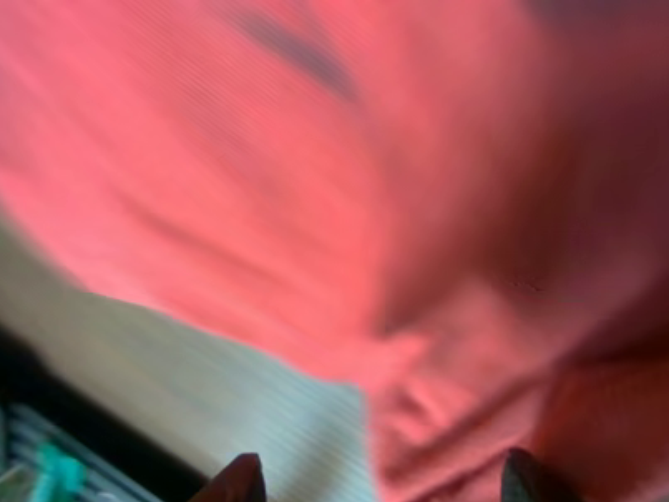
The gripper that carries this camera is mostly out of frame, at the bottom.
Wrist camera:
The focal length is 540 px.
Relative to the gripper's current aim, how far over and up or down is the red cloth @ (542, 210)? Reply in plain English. Approximately 4.3 centimeters to the right and 3.3 centimeters up.
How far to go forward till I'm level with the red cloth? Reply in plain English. About 6.8 centimeters.
